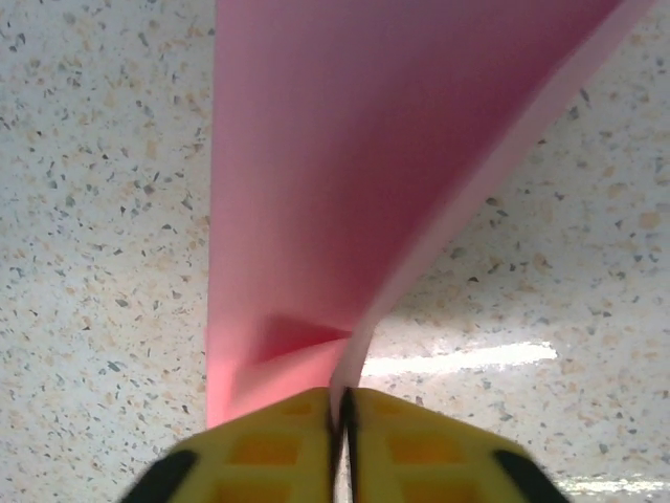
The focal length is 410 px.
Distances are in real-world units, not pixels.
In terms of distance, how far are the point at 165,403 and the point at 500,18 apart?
0.150 meters

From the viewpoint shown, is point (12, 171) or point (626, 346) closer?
point (626, 346)

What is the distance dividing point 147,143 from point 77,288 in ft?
0.191

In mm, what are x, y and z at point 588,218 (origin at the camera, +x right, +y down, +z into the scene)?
(58, -9, 94)

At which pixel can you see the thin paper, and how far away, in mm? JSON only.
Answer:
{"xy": [324, 178], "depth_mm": 104}

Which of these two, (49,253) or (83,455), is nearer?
(49,253)

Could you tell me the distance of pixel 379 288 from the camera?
0.110 metres

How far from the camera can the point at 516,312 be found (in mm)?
105

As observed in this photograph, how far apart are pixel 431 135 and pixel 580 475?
0.103 meters

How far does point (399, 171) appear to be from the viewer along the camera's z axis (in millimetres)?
99

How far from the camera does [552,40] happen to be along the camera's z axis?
8.5 cm

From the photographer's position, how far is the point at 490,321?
107 millimetres

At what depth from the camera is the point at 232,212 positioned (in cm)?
11.3

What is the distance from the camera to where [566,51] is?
8.5 cm

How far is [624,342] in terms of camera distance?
101mm

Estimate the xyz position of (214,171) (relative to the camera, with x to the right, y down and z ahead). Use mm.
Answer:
(-33, -23, 111)

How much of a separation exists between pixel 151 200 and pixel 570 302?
0.117 meters
